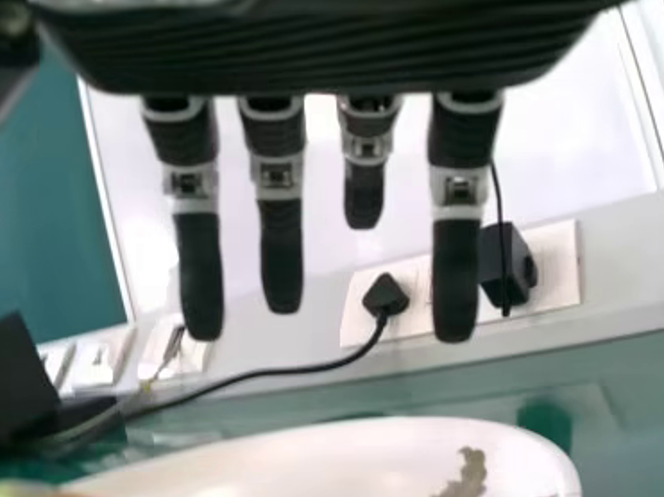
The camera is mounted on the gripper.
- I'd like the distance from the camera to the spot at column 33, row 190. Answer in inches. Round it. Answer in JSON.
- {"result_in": 38}
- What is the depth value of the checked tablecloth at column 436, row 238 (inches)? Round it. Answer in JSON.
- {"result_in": null}
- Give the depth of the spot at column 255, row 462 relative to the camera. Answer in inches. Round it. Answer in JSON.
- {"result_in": 14}
